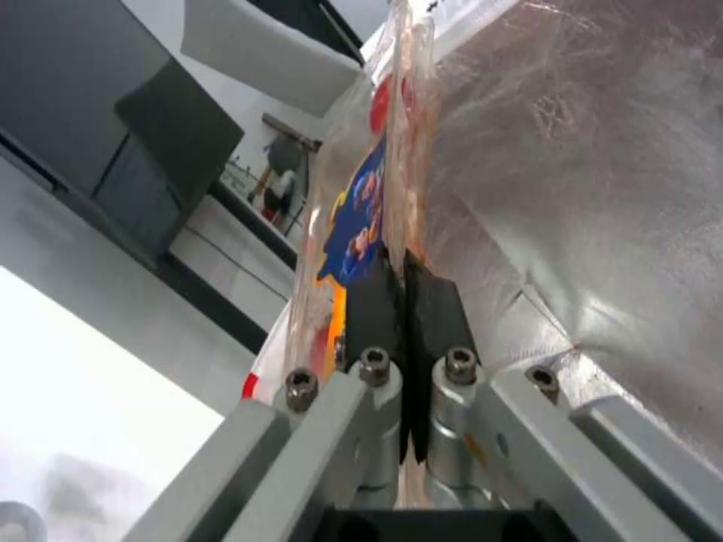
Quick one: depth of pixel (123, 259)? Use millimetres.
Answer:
Looks like 875 millimetres.
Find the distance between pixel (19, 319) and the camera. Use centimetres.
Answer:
69.0 centimetres from the camera.
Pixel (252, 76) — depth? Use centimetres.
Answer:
Pixel (252, 76) sits about 162.2 centimetres away.
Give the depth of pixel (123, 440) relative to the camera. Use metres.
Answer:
Somewhere near 0.814 metres.
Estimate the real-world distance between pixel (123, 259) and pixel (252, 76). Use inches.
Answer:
Best guess: 38.5 inches.
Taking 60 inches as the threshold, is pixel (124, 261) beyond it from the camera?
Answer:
No.
